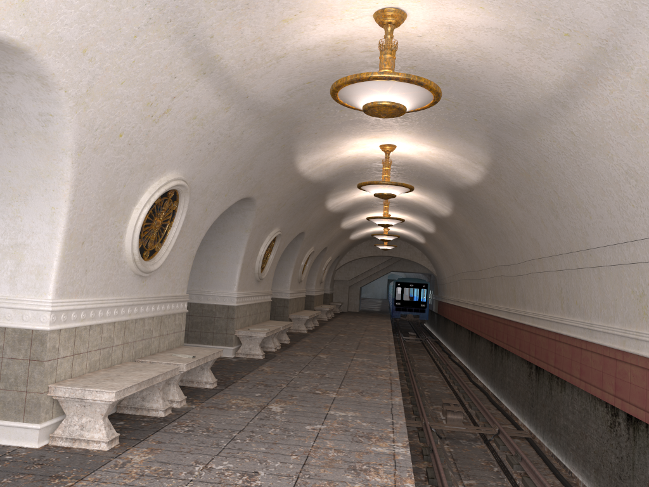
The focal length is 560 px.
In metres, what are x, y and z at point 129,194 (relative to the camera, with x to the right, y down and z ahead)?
(-1.96, -0.49, 5.65)

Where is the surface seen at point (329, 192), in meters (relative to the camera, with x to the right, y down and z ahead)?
(0.13, -1.20, 13.19)

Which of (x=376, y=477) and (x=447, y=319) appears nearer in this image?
(x=376, y=477)

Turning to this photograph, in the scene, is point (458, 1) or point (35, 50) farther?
point (458, 1)

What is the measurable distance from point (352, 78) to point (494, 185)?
561cm

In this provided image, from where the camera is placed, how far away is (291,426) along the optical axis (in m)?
5.91

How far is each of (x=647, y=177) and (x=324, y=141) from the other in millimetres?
4989

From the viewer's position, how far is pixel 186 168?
21.4 ft

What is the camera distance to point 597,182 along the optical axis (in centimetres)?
618

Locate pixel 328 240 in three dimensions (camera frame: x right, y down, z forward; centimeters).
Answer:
(15, -13, 2022)

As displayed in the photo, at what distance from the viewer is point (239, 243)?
1064cm

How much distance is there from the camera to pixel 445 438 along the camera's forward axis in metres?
10.2

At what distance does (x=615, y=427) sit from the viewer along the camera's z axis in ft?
22.5

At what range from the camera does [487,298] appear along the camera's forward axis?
15249mm

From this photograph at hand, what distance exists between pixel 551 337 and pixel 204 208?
236 inches

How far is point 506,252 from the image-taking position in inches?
467

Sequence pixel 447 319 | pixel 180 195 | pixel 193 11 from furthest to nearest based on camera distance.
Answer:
pixel 447 319 → pixel 180 195 → pixel 193 11

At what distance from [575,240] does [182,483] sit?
5.96 meters

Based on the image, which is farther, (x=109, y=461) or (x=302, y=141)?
(x=302, y=141)

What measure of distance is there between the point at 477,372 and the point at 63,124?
14900mm

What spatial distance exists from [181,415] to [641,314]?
507 cm

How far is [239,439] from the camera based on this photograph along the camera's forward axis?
5.33 meters

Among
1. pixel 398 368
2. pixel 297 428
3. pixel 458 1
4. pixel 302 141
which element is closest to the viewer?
pixel 458 1
